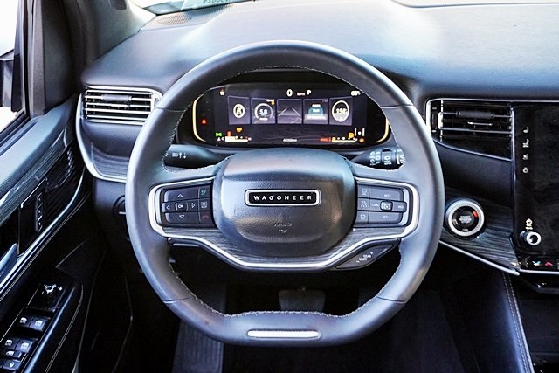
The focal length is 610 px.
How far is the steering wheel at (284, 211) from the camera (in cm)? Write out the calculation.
Edge pixels: (125, 192), (443, 192)
Real span ≈ 40.2 cm
Span in the image = 443 − 125 = 318 px
Depth = focal length × real span / span in the image = 610 × 40.2 / 318 = 77.1 cm
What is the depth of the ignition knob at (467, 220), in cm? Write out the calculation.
Edge pixels: (444, 217), (484, 217)
Real span ≈ 6.0 cm
Span in the image = 484 − 444 = 40 px
Depth = focal length × real span / span in the image = 610 × 6.0 / 40 = 91.5 cm
